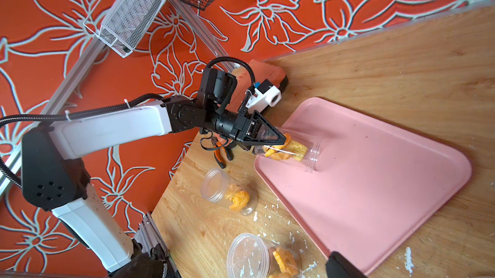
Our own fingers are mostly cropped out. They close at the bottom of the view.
Question: relative position of the jar @ (263, 265) wrt fingertips in gripper coords
Give it in centimeters.
Answer: Right: 3.0 cm, down: 13.0 cm, forward: 8.9 cm.

Question: Would the gripper have to move left or right to meet the pink tray @ (386, 175)?
Answer: Right.

Question: How far into the scene is the pink tray @ (386, 175), counting from the camera, in centimeters?
Answer: 28.5 cm.

